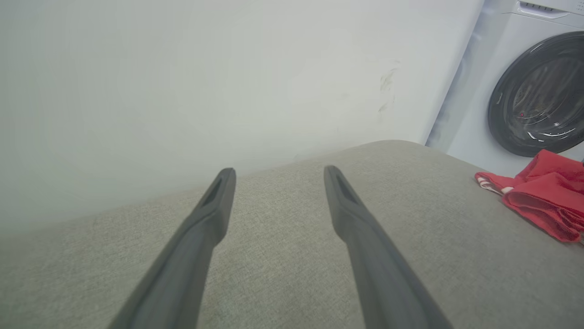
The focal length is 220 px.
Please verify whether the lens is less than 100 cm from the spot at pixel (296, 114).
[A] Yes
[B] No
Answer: A
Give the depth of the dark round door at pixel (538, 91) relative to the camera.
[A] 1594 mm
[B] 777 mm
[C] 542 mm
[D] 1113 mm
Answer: B
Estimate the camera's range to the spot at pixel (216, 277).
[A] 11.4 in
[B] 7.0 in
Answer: B
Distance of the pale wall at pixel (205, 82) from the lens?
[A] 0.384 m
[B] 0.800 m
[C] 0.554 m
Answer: A
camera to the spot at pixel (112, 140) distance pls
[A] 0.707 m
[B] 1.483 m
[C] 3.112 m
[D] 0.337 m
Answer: D
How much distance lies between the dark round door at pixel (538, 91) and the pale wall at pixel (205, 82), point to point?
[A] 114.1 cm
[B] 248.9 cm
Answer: A
